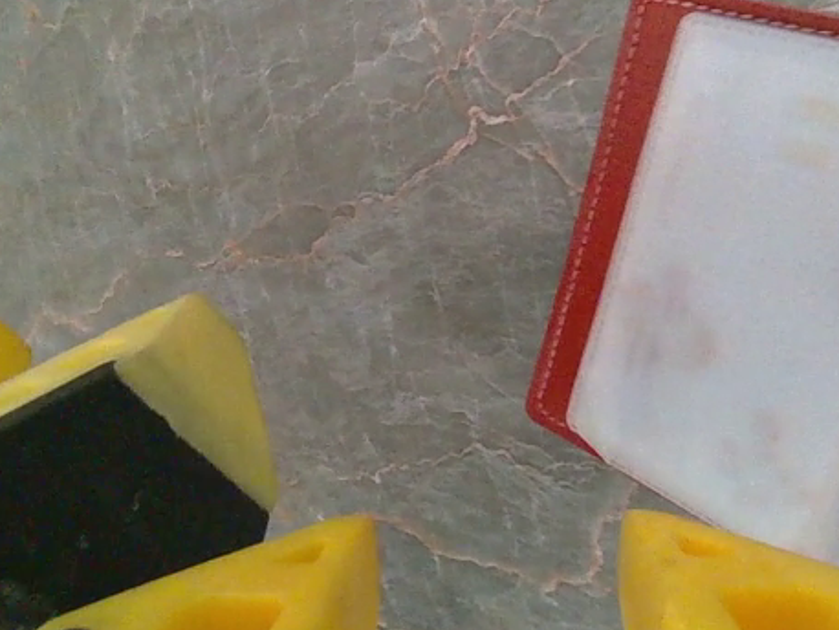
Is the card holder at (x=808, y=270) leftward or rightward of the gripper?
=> Right
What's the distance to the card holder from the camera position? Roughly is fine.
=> 134 millimetres
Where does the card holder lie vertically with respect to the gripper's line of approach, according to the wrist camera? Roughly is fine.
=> Up: 15 millimetres
